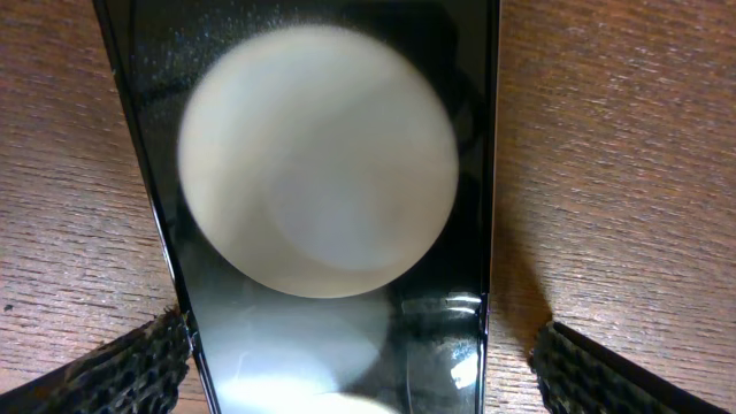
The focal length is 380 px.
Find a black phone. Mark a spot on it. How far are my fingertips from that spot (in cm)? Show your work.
Where the fingertips would meet: at (365, 340), depth ~ 9.5 cm
Black phone: at (376, 351), depth ~ 9.7 cm
Ahead = object depth - fingertip depth = 9.7 - 9.5 = 0.2 cm
Right of the fingertips ~ 0.3 cm
Down from the fingertips ~ 0.3 cm
Straight-line distance = sqrt(ahead**2 + right**2 + down**2) = sqrt(0.2**2 + 0.3**2 + 0.3**2) = 0.5 cm
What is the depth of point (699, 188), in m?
0.09
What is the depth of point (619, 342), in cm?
9.9
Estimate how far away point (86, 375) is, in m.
0.06
